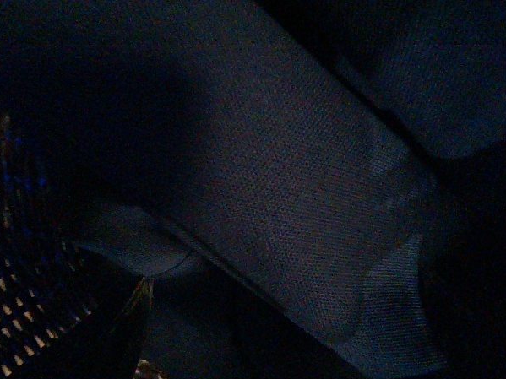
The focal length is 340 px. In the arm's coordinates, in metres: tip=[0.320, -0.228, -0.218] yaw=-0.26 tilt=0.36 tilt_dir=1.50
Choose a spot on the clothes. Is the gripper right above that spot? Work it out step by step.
Clothes: at (301, 211)
Going straight down, the gripper lands at: (277, 282)
Error right in the image ≈ 0.004 m
Error up in the image ≈ 0.026 m
Image right, in the arm's axes = (cos(yaw), sin(yaw)) = (cos(-0.26), sin(-0.26)) = (0.966, -0.257)
Image up, in the arm's axes = (-sin(yaw), cos(yaw)) = (0.257, 0.966)
Move = error right × image right + error up × image up = 0.004 × (0.966, -0.257) + 0.026 × (0.257, 0.966) = (0.011, 0.024) m
New position = tip + move = (0.320, -0.228) + (0.011, 0.024) = (0.331, -0.204) m
Length of the move = √(0.011² + 0.024²) = 0.026 m
Lined up (within 0.02 m)? 0.026 ≥ 0.02, so no
